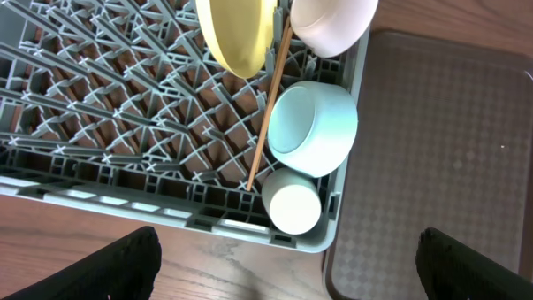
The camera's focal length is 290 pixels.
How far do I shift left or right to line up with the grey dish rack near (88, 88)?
28.8 cm left.

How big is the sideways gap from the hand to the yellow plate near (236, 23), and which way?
6.0 cm left.

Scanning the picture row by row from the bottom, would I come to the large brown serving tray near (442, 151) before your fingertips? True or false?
False.

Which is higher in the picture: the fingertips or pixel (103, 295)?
The fingertips.

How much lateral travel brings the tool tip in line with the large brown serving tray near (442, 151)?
23.6 cm right.

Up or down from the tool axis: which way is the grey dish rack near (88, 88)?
Down.

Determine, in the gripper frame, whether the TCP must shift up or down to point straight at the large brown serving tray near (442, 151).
Down.

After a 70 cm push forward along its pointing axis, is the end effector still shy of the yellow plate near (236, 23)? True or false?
False.

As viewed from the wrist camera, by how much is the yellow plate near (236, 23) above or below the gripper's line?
4.9 cm up.

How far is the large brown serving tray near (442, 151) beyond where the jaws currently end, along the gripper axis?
31.0 cm.

